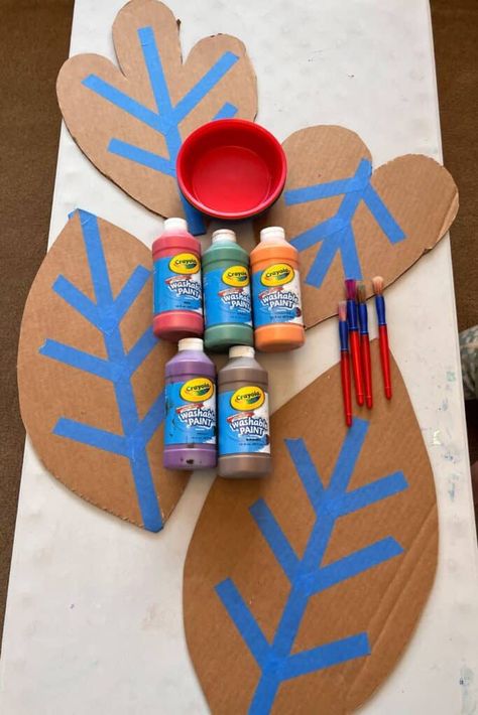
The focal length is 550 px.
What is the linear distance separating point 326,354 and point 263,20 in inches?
23.3

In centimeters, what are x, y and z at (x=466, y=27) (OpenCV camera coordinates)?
(63, -91, 152)

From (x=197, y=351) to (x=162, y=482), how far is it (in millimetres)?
177

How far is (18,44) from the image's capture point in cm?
151

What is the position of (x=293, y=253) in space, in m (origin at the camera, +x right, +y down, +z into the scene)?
(0.07, -0.14, 0.75)

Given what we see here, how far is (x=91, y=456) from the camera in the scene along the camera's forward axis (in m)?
0.73

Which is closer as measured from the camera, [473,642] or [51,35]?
[473,642]

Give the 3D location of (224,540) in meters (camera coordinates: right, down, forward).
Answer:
(-0.02, 0.23, 0.71)

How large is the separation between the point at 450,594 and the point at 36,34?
1.66 metres

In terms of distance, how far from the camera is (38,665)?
0.66m

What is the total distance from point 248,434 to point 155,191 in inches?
15.9

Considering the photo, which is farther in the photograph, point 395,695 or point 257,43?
point 257,43

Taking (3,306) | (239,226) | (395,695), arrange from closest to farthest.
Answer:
1. (395,695)
2. (239,226)
3. (3,306)

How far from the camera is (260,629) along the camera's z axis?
67 centimetres

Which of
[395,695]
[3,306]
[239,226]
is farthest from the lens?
[3,306]

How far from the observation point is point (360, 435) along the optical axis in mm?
736

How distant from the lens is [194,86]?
0.88 meters

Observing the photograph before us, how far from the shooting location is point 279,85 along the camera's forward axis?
35.2 inches

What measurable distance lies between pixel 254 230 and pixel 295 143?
6.4 inches

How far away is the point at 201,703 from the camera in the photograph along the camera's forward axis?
0.65 m

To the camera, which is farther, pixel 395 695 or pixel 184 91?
pixel 184 91

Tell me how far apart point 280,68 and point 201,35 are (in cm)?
14

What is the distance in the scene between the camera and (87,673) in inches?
25.9
